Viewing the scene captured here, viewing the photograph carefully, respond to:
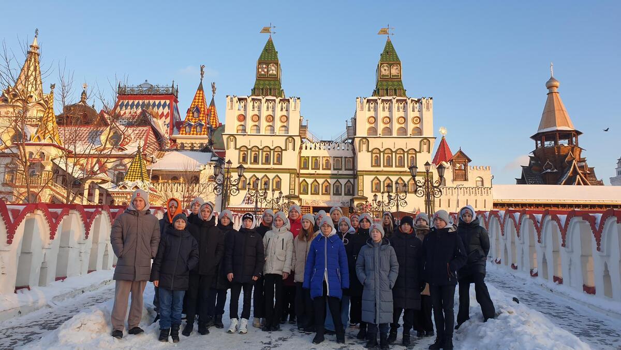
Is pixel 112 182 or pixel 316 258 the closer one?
pixel 316 258

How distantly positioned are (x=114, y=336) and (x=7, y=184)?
23.0m

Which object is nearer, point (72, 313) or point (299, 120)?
point (72, 313)

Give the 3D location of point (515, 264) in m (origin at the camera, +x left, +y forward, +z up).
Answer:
(-6.62, 13.71, -2.88)

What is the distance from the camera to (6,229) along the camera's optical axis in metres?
7.38

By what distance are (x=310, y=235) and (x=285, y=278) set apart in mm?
737

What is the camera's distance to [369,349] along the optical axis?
545cm

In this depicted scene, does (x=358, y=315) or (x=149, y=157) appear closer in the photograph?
(x=358, y=315)

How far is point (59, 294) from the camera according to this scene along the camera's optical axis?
8.34 metres

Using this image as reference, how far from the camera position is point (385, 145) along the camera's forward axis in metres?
42.9

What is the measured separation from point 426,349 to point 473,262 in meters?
1.37

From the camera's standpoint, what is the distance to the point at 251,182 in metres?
42.3

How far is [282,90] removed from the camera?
47094 millimetres

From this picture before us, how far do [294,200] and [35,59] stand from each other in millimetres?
27379

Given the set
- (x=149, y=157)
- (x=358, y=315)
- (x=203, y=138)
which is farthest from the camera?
(x=203, y=138)

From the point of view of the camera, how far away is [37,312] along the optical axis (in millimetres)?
7188

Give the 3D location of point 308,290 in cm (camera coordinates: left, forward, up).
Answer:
(3, 628, -171)

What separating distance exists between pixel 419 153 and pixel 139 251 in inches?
1546

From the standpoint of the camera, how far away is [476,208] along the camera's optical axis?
41500 millimetres

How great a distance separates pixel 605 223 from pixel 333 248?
5810 millimetres

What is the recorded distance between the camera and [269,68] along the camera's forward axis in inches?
1820

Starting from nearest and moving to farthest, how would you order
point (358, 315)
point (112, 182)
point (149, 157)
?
point (358, 315), point (112, 182), point (149, 157)

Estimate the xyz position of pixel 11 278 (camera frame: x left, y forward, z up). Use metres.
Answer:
(5.21, 7.37, -1.80)
